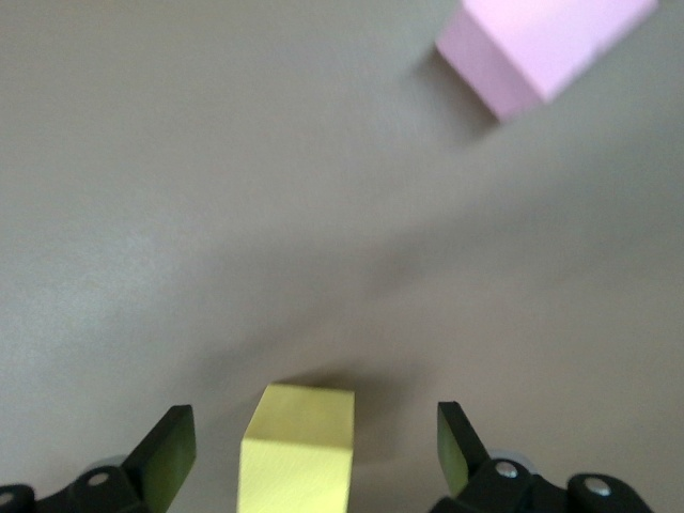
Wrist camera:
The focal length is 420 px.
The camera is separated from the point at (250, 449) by 8.4 inches.
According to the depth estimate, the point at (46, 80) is 9.8 inches from the camera.
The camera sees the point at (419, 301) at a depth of 10.5 inches.
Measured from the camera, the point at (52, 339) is 11.0 inches away.
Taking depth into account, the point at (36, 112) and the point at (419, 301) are 10.4 inches apart.
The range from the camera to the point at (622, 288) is 10.2 inches.
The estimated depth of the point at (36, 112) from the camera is 9.9 inches.
